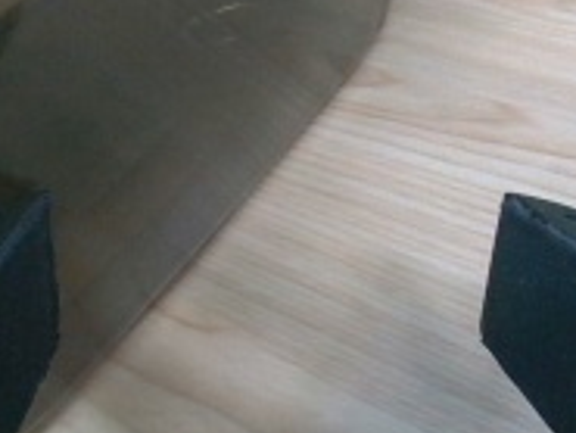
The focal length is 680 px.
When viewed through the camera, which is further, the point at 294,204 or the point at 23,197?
the point at 294,204

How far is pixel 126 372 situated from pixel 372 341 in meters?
0.053

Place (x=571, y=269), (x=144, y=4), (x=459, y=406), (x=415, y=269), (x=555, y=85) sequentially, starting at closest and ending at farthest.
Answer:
(x=571, y=269), (x=144, y=4), (x=459, y=406), (x=415, y=269), (x=555, y=85)

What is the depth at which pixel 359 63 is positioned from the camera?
0.204 metres

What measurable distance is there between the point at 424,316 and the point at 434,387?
1.7cm

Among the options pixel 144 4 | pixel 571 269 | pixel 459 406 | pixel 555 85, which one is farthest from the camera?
pixel 555 85

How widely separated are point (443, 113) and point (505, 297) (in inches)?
3.80

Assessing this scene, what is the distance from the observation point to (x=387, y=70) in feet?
0.668

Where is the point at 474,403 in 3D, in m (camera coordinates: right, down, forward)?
(0.036, 0.037, 0.138)

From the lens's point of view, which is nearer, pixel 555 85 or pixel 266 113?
pixel 266 113

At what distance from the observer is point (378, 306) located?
0.501 ft

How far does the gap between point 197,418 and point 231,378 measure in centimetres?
1.1

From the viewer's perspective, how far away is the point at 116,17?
111 mm

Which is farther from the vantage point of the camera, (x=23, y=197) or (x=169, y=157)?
(x=169, y=157)

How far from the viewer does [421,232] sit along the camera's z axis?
16.5 centimetres

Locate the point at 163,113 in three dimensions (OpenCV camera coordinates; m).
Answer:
(-0.025, -0.020, 0.132)

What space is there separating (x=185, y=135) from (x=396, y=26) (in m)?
0.103

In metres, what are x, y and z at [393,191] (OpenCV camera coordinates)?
(0.026, -0.006, 0.173)

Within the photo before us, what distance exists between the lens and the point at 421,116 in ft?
0.625

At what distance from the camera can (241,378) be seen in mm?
142

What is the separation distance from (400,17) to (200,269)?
0.111 m

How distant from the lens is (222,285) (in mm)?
157

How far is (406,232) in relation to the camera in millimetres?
165
